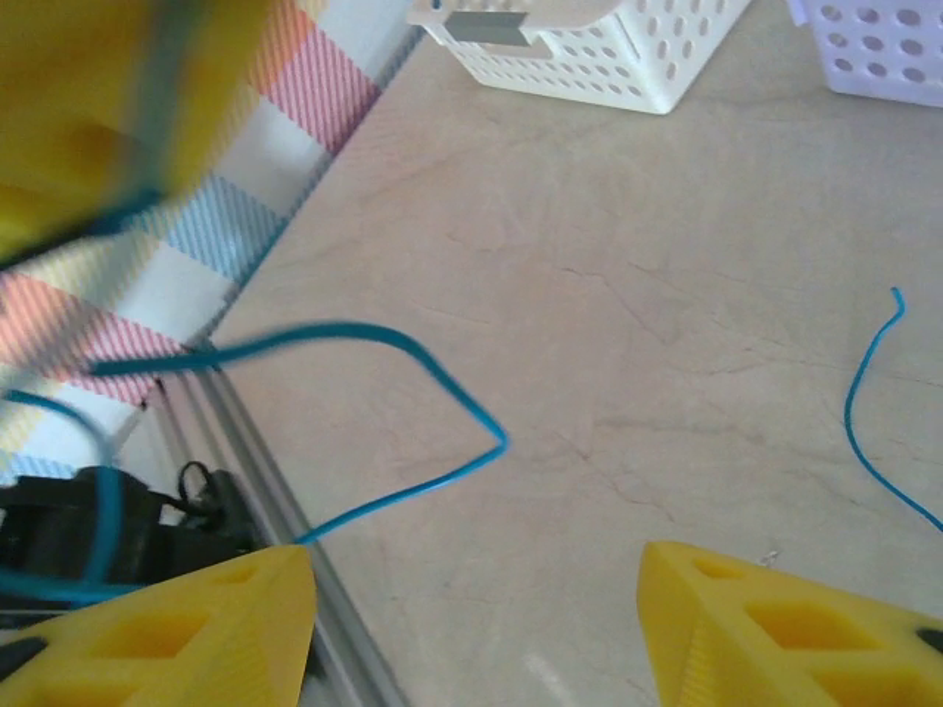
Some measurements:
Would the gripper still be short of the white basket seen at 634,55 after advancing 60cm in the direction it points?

No.

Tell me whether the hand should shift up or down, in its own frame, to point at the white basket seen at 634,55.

up

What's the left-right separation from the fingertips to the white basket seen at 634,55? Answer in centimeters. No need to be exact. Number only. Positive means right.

9

